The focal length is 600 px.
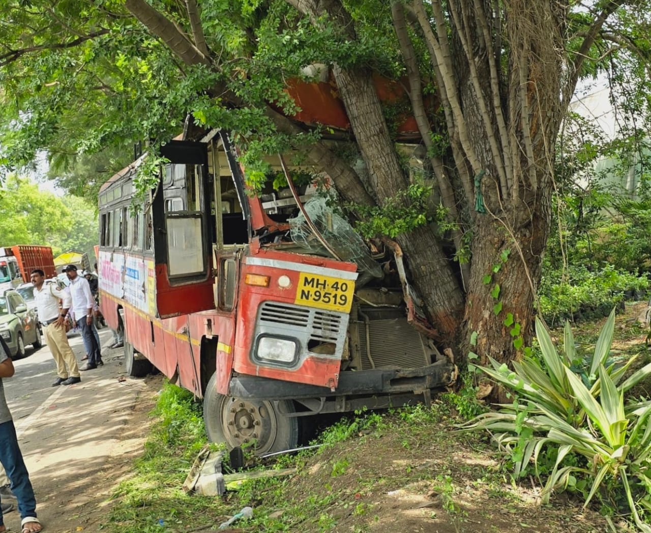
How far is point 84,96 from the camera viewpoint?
906 centimetres

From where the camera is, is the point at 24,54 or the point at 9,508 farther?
the point at 24,54

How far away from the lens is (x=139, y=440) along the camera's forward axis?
6.88 metres

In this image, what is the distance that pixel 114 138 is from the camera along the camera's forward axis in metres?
5.41

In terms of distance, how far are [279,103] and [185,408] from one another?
4097 mm

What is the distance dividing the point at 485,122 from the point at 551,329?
317 centimetres

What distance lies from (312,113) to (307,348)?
2.29 metres

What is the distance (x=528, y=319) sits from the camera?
17.1ft

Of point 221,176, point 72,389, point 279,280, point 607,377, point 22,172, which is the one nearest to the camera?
point 607,377

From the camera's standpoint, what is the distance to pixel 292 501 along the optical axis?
444cm

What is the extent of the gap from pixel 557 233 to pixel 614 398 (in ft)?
10.4

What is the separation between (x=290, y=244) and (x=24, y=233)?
42.9m

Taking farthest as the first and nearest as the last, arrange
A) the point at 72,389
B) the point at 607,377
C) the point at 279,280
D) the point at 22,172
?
the point at 72,389 → the point at 22,172 → the point at 279,280 → the point at 607,377

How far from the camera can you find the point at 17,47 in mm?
8273

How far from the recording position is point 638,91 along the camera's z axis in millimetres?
6484

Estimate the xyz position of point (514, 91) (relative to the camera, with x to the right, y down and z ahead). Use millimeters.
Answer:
(1592, -1473, 5059)

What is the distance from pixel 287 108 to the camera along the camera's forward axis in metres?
5.21

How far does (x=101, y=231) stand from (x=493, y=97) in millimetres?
9658

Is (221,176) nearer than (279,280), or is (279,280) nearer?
(279,280)

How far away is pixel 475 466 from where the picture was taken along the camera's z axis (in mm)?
4160

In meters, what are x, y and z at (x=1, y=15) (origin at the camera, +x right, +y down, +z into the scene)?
(-3.82, -2.96, 7.09)

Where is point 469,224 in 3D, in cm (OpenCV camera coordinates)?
(135, -40, 564)
